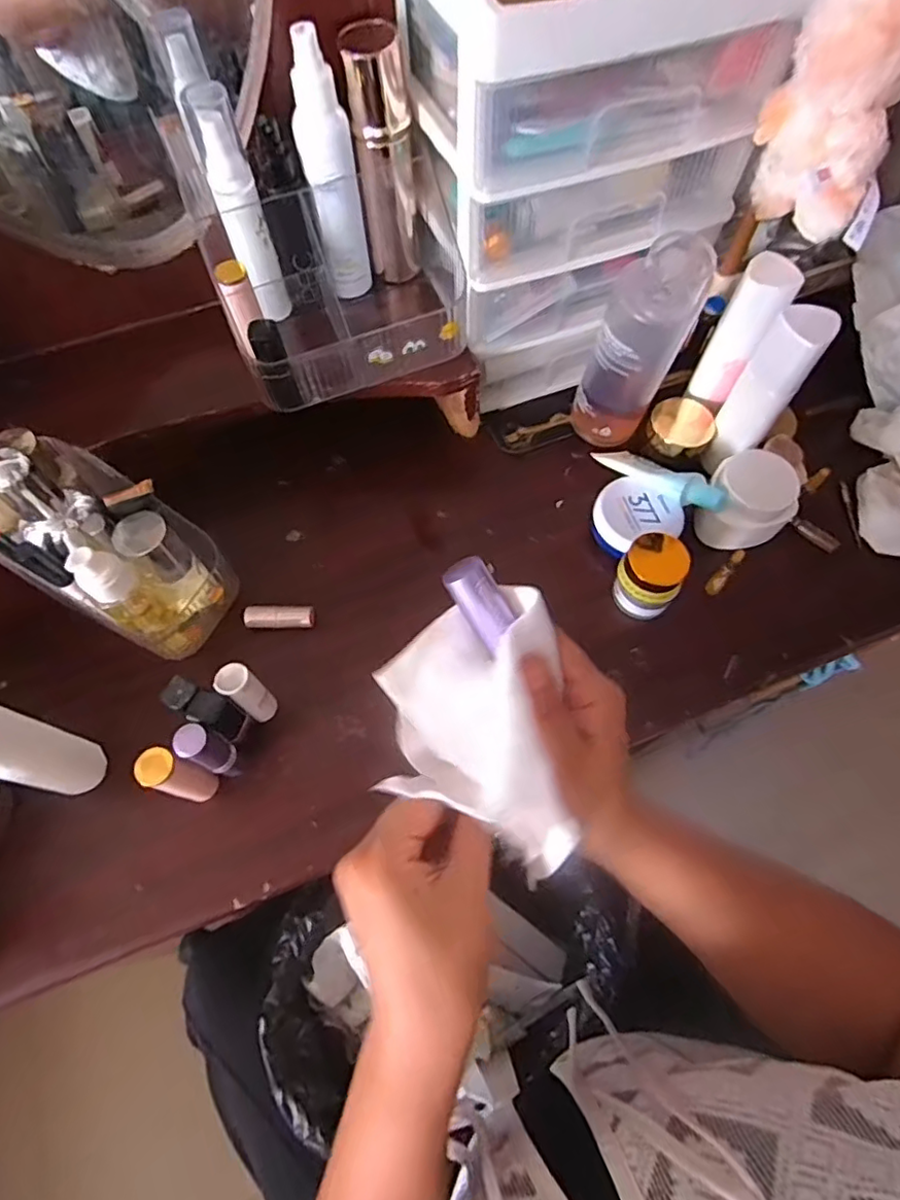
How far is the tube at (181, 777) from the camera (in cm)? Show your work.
Edge pixels: (134, 762), (219, 786)
Physical size ≈ 5.9 cm
Size in the image = sqrt((219 - 134)^2 + (786 - 762)^2) = 88 px
Focal length ≈ 600 px
Depth = focal length * physical size / size in the image = 600 * 5.9 / 88 = 40.2 cm
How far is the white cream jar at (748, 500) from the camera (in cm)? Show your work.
Edge pixels: (695, 510), (797, 510)
Physical size ≈ 8.4 cm
Size in the image = 797 - 695 = 102 px
Depth = focal length * physical size / size in the image = 600 * 8.4 / 102 = 49.4 cm
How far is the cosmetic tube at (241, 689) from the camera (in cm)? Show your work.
Edge pixels: (218, 669), (276, 713)
Physical size ≈ 5.1 cm
Size in the image = sqrt((276 - 218)^2 + (713 - 669)^2) = 73 px
Depth = focal length * physical size / size in the image = 600 * 5.1 / 73 = 41.9 cm
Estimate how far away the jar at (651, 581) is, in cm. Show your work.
Edge pixels: (670, 535), (629, 617)
Physical size ≈ 7.1 cm
Size in the image = sqrt((670 - 629)^2 + (617 - 535)^2) = 92 px
Depth = focal length * physical size / size in the image = 600 * 7.1 / 92 = 46.3 cm
